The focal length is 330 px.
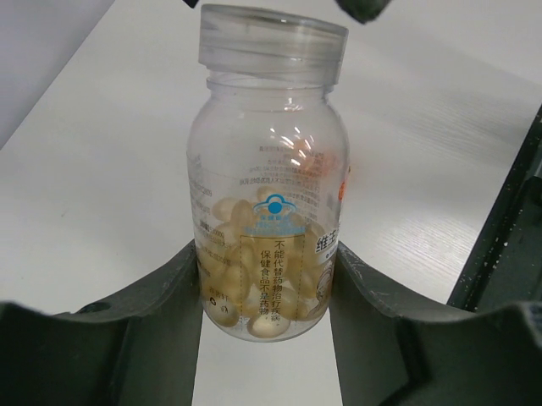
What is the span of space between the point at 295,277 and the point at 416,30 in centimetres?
53.0

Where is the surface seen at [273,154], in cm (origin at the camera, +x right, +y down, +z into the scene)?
(0.0, -1.3, 8.6)

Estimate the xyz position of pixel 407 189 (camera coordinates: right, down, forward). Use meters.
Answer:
(0.178, -0.022, 0.440)

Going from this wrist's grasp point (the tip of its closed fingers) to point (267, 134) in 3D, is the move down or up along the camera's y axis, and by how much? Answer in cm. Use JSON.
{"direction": "up", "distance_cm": 3.6}

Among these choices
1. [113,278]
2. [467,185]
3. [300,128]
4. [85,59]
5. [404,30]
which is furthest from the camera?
[85,59]

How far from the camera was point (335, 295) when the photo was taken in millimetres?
120

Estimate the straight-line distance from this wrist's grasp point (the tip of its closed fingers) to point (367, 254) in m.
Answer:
0.31

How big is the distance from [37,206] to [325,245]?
1.815ft

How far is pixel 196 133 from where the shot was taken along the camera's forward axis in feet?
0.31

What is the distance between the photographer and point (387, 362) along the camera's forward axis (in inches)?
2.48

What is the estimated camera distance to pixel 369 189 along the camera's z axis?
446 millimetres

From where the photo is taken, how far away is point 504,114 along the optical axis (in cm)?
44.9

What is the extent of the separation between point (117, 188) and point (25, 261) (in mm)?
172

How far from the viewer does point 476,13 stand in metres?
0.49

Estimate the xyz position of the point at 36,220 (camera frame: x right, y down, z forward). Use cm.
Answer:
(-36.3, 2.3, 50.2)

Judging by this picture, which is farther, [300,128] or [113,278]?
[113,278]

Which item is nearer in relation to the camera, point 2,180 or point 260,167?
point 260,167

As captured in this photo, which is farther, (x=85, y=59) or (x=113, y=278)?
(x=85, y=59)

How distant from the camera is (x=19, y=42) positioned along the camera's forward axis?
19.71 inches

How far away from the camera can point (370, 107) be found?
476mm

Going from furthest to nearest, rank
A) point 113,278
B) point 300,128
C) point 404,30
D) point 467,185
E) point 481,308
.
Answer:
1. point 404,30
2. point 113,278
3. point 467,185
4. point 481,308
5. point 300,128

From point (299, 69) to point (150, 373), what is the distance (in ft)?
0.27

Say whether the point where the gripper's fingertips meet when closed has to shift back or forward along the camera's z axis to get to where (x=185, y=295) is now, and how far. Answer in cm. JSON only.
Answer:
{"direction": "back", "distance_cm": 4.4}

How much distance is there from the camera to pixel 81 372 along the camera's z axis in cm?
5.6

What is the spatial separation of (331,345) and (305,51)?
1.281 ft

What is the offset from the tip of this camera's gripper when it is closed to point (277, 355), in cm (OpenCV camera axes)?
(0.6, 16.9, 26.0)

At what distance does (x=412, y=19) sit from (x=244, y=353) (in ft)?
1.77
